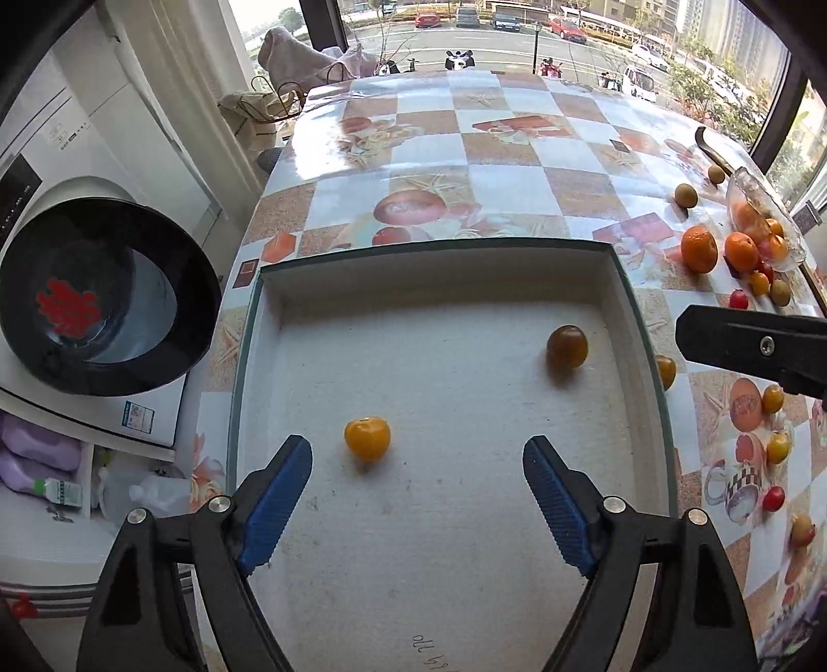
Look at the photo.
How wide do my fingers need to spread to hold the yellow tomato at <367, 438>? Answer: I'd put it at 0.021 m.
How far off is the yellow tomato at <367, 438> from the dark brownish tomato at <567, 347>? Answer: Roughly 0.107 m in a straight line.
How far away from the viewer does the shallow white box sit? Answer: About 0.145 m from the camera.
